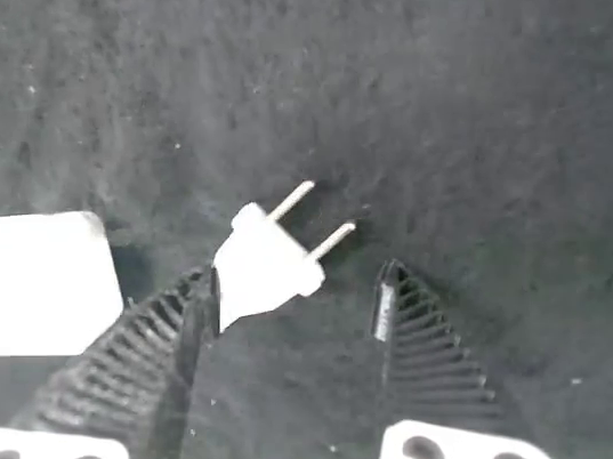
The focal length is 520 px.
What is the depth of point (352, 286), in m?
0.125
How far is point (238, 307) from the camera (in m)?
0.123
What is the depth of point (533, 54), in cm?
10.6
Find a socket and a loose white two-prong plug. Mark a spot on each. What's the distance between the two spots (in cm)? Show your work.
Socket: pixel (9, 281), depth ~ 13.0 cm
Loose white two-prong plug: pixel (272, 259), depth ~ 11.9 cm
Difference across the image ~ 6.5 cm
Depth difference = 13.0 - 11.9 = 1.1 cm
Distance = sqrt(difference across the image**2 + depth difference**2) = sqrt(6.5**2 + 1.1**2) = 6.6 cm
